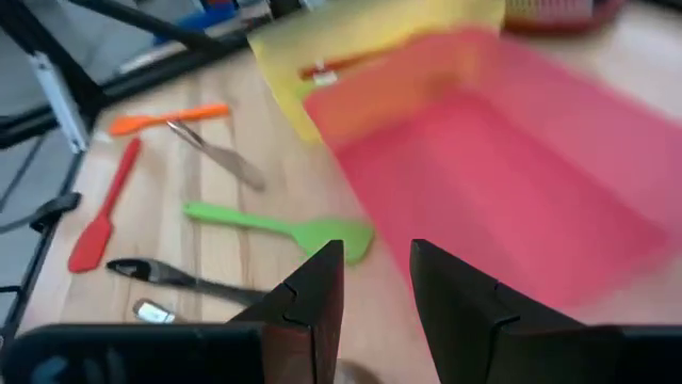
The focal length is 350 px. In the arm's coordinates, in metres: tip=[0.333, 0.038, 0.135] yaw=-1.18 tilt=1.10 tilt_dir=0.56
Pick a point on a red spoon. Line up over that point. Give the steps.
Red spoon: pixel (91, 244)
Going straight down, the gripper lands at: (432, 368)
Offset right in the image: about -0.335 m
Offset up in the image: about 0.140 m
Image right, in the arm's axes = (cos(yaw), sin(yaw)) = (cos(-1.18), sin(-1.18)) = (0.381, -0.925)
Image up, in the arm's axes = (-sin(yaw), cos(yaw)) = (0.925, 0.381)
Move = offset right * image right + offset up * image up = -0.335 * (0.381, -0.925) + 0.140 * (0.925, 0.381) = (0.002, 0.363) m
New position = tip + move = (0.333, 0.038) + (0.002, 0.363) = (0.335, 0.401) m
Length of the move = sqrt(0.002^2 + 0.363^2) = 0.363 m
Lined up already (within 0.02 m)? 0.363 >= 0.02, so no
